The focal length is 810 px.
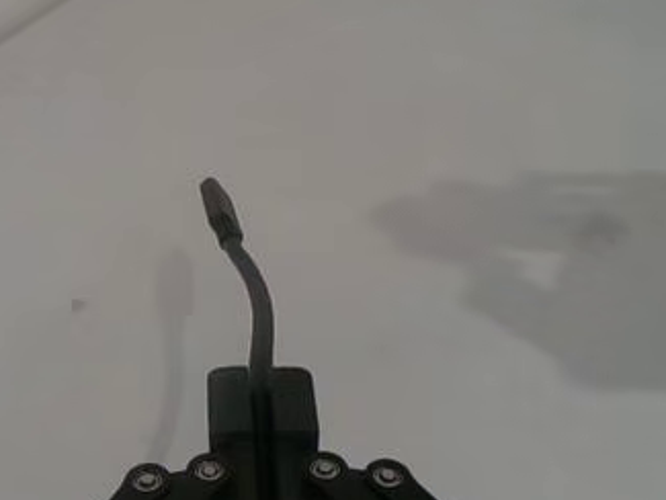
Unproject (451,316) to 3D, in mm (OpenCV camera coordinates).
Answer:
(44, 26, 311)

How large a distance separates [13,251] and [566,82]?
0.264 metres

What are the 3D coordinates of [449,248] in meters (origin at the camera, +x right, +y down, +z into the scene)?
(0.046, 0.000, 0.333)

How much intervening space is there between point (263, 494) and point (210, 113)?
11.49 inches

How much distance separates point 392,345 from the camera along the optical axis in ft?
0.992

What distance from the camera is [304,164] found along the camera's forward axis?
0.374m

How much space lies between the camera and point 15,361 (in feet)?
1.033

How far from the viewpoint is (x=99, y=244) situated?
1.163 ft

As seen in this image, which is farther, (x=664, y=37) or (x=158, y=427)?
(x=664, y=37)

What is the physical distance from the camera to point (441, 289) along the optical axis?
320 millimetres

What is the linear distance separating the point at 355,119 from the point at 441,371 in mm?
147

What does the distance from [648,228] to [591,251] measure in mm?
24

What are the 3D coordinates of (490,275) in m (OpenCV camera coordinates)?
(0.060, 0.011, 0.322)

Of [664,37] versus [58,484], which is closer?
[58,484]

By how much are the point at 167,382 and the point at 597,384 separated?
15.5 centimetres

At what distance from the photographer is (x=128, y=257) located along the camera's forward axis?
348 mm

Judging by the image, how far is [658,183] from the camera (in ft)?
1.124

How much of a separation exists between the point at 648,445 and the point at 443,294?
0.090 m

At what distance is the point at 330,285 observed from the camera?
325mm

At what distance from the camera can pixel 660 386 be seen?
0.283 m
